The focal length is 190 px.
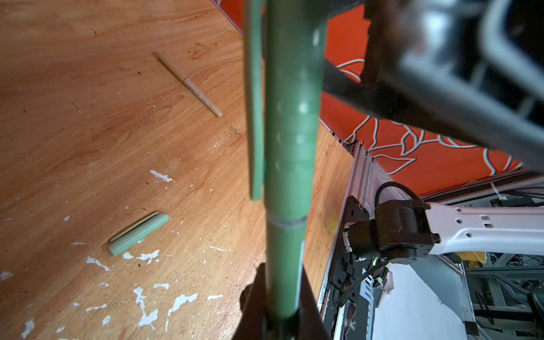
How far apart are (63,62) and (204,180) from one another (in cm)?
22.1

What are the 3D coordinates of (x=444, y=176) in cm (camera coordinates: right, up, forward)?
(48.8, -3.7, 55.4)

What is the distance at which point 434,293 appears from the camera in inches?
19.50

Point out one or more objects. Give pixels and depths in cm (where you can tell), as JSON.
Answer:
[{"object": "loose pale green cap", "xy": [138, 238], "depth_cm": 20.8}, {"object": "tan pen", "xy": [189, 84], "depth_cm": 32.3}, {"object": "green pen", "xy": [284, 258]}, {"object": "table", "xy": [88, 118], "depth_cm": 23.3}]

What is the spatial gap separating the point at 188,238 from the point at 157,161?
104 millimetres

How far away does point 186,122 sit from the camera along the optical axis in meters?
0.30

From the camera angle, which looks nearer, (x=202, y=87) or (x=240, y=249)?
(x=240, y=249)

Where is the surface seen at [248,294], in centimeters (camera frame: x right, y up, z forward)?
(-1.1, -4.7, 7.2)

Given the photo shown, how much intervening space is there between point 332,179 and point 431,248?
8.45 inches

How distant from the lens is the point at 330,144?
1.658 ft

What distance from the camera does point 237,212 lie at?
0.952 ft

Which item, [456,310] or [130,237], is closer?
[130,237]

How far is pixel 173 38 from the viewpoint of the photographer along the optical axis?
35.6 cm

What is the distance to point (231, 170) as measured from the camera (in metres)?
0.31

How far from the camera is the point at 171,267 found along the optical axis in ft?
0.72

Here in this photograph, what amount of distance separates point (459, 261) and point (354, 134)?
54.0 centimetres

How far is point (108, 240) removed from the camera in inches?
7.91

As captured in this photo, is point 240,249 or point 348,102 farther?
point 240,249
